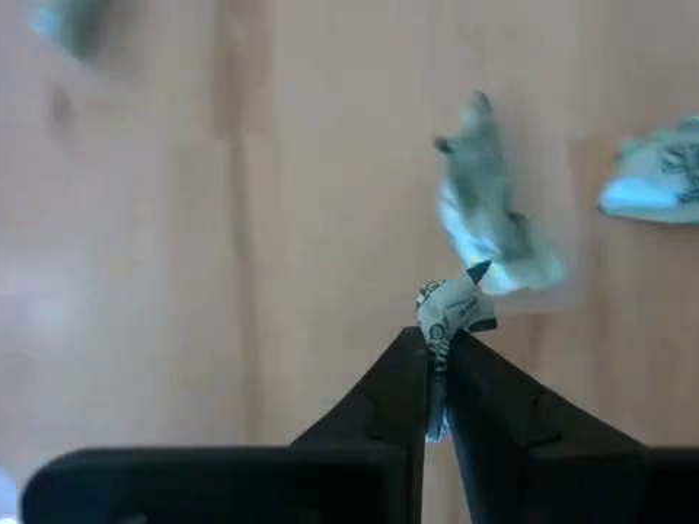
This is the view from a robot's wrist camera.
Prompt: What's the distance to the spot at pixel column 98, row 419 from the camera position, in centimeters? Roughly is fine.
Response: about 16 cm

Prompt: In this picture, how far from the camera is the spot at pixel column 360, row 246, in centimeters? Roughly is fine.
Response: about 14 cm

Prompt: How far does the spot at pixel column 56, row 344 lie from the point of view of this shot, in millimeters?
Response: about 166 mm

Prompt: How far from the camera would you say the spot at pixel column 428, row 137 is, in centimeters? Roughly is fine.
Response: about 14 cm

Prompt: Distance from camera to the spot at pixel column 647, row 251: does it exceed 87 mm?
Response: yes

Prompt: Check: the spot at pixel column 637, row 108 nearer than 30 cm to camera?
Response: yes

